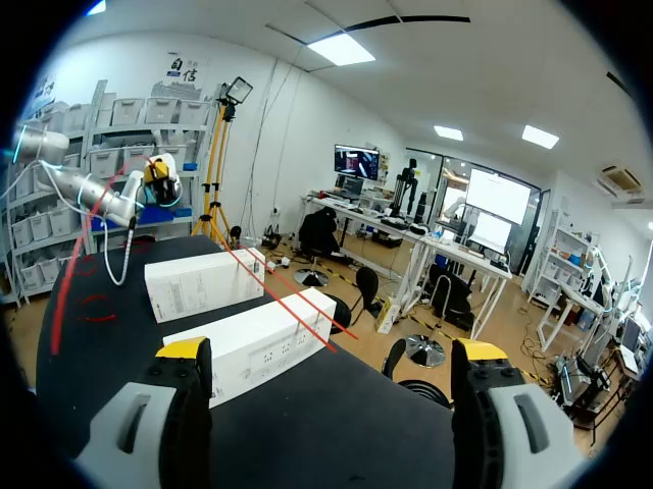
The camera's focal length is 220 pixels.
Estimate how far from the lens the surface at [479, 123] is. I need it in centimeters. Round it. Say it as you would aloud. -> two hundred fifty-two centimetres
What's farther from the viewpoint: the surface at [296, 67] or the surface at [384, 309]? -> the surface at [296, 67]
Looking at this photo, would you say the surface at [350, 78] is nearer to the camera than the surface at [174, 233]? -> no
